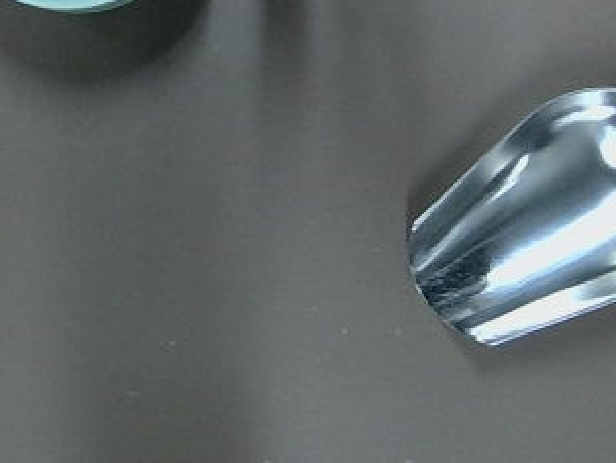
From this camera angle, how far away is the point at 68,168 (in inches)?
19.43

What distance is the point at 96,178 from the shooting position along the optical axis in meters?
0.493

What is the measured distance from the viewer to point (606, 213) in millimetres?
466

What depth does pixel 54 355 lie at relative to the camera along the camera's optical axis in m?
0.487

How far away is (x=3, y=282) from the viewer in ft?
1.608

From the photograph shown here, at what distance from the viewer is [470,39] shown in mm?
497

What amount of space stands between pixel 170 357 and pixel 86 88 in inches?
5.86

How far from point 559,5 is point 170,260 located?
0.805ft

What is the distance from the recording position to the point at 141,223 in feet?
1.613

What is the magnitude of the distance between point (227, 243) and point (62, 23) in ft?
0.493

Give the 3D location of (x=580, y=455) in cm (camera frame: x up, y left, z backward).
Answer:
(-10.9, -13.3, -48.4)

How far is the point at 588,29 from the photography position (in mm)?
497

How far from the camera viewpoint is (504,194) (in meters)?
0.467

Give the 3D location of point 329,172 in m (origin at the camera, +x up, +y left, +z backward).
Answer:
(0.031, -0.011, -0.493)

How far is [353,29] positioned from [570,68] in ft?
0.376

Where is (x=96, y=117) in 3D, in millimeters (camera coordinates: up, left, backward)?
(61, 113, -495)

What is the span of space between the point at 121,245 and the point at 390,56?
173 mm

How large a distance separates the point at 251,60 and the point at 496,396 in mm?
213
